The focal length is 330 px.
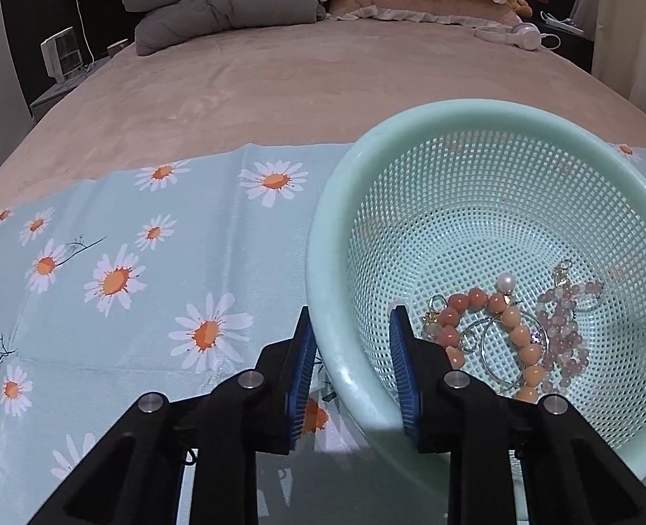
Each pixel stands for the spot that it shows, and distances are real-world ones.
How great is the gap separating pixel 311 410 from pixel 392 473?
51 millimetres

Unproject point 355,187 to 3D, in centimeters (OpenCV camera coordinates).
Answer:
(1.4, -3.4, 14.7)

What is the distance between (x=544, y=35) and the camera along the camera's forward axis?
0.619m

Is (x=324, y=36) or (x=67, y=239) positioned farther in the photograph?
(x=324, y=36)

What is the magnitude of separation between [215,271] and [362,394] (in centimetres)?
15.3

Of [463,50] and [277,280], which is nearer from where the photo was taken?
[277,280]

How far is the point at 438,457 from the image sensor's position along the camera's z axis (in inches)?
3.24

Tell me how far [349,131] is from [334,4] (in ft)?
2.703

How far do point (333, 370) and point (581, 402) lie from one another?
15.1 cm

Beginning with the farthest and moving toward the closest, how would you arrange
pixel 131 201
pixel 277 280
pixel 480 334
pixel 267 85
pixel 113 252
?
pixel 267 85
pixel 131 201
pixel 113 252
pixel 277 280
pixel 480 334

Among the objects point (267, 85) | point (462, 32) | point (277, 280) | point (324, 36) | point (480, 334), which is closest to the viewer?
point (480, 334)

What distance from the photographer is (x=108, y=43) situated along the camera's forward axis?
3.296 ft

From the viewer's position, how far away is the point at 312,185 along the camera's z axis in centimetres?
27.0

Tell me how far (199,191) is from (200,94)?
0.906ft

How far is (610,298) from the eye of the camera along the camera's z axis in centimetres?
15.3

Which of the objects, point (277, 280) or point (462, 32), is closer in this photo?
point (277, 280)

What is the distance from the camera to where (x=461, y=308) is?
0.175 meters

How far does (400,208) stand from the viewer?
0.187 m

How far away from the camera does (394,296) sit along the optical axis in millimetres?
183

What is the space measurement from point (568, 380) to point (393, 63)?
0.551 m

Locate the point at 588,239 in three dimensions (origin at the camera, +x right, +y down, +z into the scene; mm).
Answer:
(176, -12, 171)

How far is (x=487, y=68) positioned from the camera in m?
0.502

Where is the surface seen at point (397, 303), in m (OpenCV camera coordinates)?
(0.041, 0.023, 0.182)
